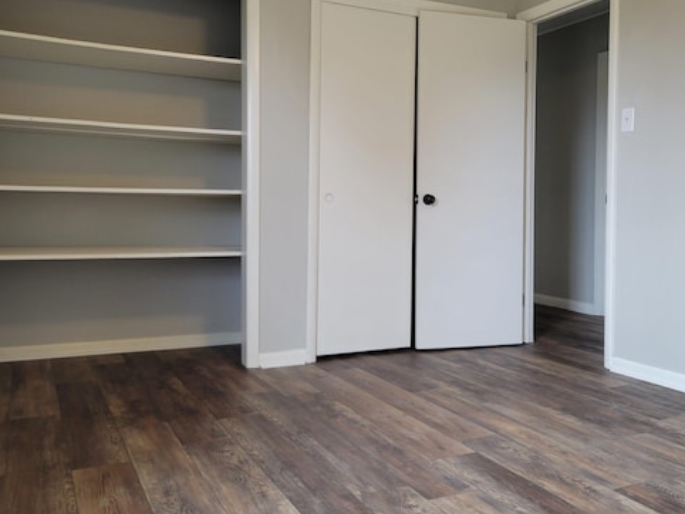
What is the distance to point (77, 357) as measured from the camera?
12.4ft

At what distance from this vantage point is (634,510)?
1.82 meters

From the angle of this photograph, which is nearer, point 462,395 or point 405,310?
point 462,395

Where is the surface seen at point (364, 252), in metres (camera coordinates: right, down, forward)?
(0.13, -0.03, 3.80)

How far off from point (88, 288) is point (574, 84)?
419cm

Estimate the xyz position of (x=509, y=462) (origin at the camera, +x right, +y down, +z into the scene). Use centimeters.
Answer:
(57, 70, 219)

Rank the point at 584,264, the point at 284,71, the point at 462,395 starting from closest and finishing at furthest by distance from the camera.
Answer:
the point at 462,395 → the point at 284,71 → the point at 584,264

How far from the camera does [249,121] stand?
3.48m

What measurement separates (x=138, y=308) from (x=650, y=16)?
3.29m

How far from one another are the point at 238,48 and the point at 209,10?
0.29 m

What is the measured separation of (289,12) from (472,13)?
1233 millimetres

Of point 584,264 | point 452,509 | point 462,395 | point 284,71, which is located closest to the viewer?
point 452,509

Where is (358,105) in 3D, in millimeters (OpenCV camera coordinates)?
(96, -880, 3711)

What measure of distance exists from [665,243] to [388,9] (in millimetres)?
2034

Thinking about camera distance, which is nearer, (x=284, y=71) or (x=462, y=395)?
(x=462, y=395)

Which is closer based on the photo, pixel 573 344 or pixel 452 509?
pixel 452 509

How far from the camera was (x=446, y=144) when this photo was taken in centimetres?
387

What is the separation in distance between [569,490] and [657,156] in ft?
6.22

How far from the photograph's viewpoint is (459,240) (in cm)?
394

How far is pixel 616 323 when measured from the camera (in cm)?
341

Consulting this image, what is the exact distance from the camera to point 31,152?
3.68m

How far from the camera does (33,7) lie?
3623 mm

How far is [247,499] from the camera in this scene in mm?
1949
